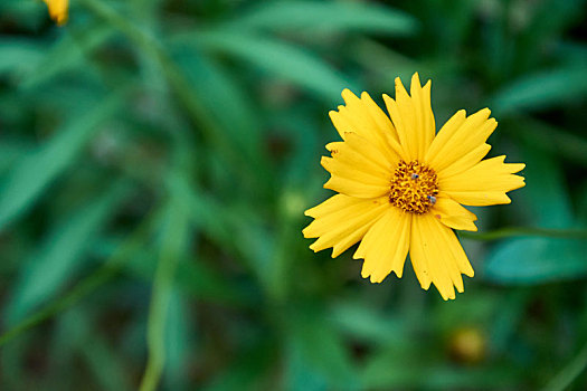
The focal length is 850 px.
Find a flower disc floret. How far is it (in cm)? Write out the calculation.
Pixel: (414, 187)
Edge pixels: (412, 161), (416, 213)
Span in the image = √((416 - 412)² + (213 - 161)²) = 52 px
True span ≈ 1.1 cm
Distance from the camera = focal length · true span / span in the image = 850 · 1.1 / 52 = 18.0 cm
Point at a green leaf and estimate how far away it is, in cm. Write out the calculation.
Pixel: (280, 62)
Edge pixels: (181, 37), (356, 88)
Span in the image = √((356 - 181)² + (88 - 37)²) = 182 px
True span ≈ 5.6 cm
Distance from the camera = focal length · true span / span in the image = 850 · 5.6 / 182 = 26.2 cm
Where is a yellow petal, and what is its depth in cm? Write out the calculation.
Pixel: (412, 117)
Edge pixels: (413, 76), (417, 159)
Span in the image = √((417 - 413)² + (159 - 76)²) = 83 px
True span ≈ 1.7 cm
Distance from the camera = focal length · true span / span in the image = 850 · 1.7 / 83 = 17.4 cm
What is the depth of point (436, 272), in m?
0.18
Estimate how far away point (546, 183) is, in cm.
26.8
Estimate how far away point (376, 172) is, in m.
0.18
